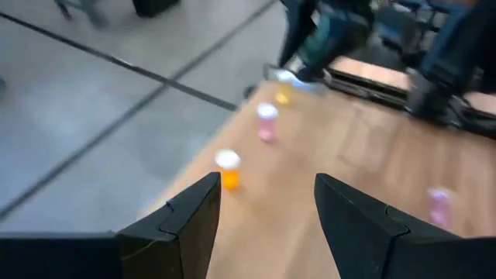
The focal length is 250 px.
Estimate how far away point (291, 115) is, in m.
0.458
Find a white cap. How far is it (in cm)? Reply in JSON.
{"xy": [228, 160], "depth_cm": 31.9}
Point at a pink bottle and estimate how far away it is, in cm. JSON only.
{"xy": [267, 111], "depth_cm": 37.8}
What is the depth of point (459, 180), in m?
0.531
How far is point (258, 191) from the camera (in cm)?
35.8
